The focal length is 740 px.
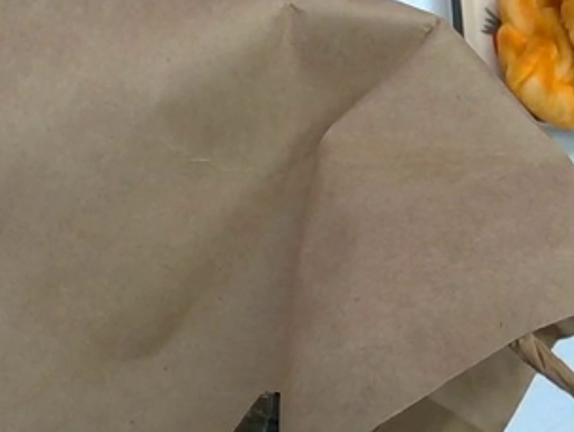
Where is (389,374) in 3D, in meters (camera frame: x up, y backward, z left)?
(-0.024, -0.109, -0.015)

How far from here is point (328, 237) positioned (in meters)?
0.137

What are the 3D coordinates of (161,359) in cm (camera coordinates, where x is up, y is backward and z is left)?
(-5.0, -25.8, 4.3)

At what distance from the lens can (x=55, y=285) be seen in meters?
0.258

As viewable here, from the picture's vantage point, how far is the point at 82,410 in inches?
10.09

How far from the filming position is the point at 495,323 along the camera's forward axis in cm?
10.9

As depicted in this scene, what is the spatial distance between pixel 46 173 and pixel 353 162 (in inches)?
5.44

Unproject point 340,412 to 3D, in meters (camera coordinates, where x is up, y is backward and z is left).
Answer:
(-0.029, -0.108, -0.008)

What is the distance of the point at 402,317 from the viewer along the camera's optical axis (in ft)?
0.379

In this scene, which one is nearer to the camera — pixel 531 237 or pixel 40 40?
pixel 531 237

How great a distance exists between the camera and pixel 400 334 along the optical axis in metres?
0.113

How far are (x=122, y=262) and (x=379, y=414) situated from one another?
0.165 m

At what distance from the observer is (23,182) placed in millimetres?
255

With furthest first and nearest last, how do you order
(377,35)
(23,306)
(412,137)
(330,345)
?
(23,306) > (377,35) > (412,137) > (330,345)

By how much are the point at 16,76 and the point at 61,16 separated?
2.6 centimetres

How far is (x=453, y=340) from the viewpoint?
0.109 meters

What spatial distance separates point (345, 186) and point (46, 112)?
14.1 cm

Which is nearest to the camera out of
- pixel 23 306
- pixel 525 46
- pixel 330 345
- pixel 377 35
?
pixel 330 345

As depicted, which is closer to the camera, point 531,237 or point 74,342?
point 531,237

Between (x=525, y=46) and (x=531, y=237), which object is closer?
(x=531, y=237)

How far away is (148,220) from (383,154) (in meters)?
0.121

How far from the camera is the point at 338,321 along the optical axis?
120 mm

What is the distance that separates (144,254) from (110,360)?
1.57 inches
